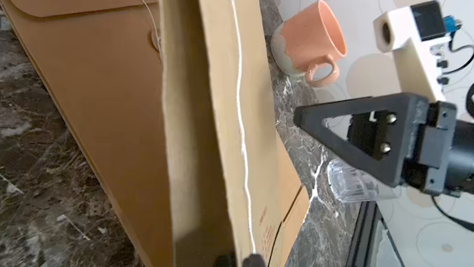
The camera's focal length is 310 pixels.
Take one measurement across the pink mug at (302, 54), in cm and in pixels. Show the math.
True size: about 12.1 cm
Opposite edges: (280, 68), (341, 32)
Apparent size = sqrt((341 - 280)^2 + (68 - 32)^2) = 71 px
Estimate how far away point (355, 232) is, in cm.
50.6
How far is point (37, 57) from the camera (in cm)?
19.9
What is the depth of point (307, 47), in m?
0.454
